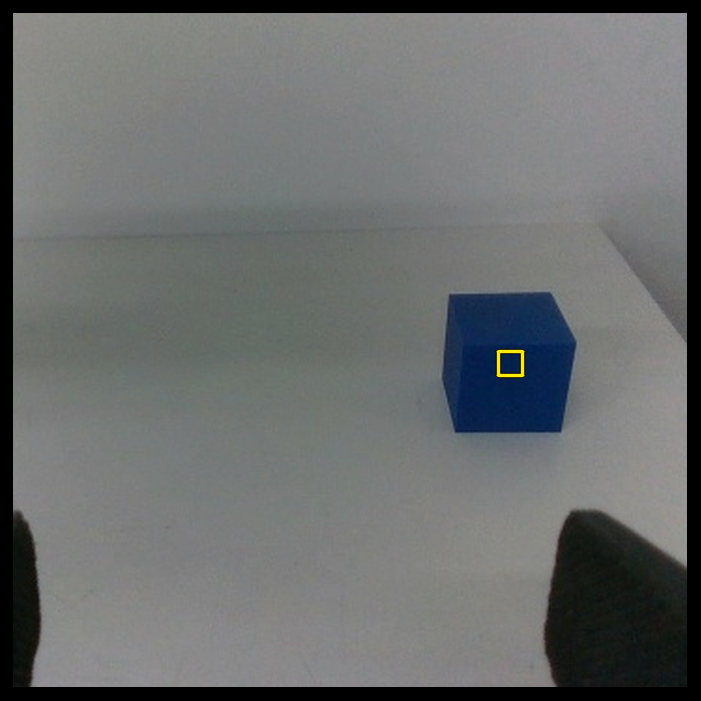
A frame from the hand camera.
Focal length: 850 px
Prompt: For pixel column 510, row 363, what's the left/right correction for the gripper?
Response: Right by 0.113 m.

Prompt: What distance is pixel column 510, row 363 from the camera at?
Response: 0.391 m.

